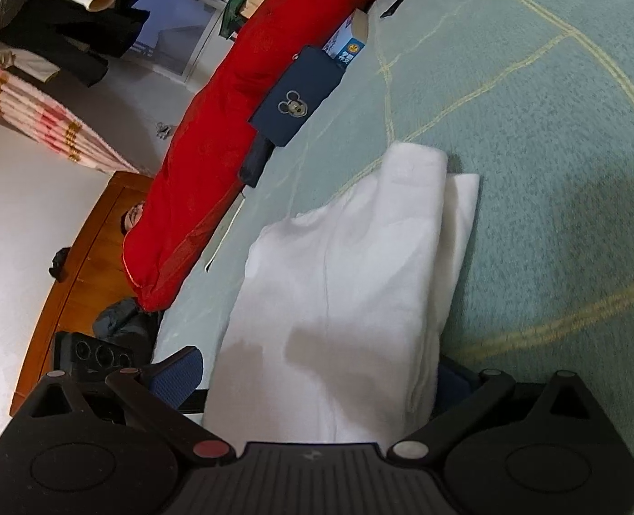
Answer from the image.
Q: Estimate the camera's range to the spot at pixel (296,271). Use cm. Digits only.
A: 20.3
Q: Let me know the depth of the spot at pixel (427,399). Use cm. Digits only.
A: 10.0
Q: The spot at pixel (55,291) or the spot at pixel (319,120): which one is nearer the camera?
A: spot at pixel (319,120)
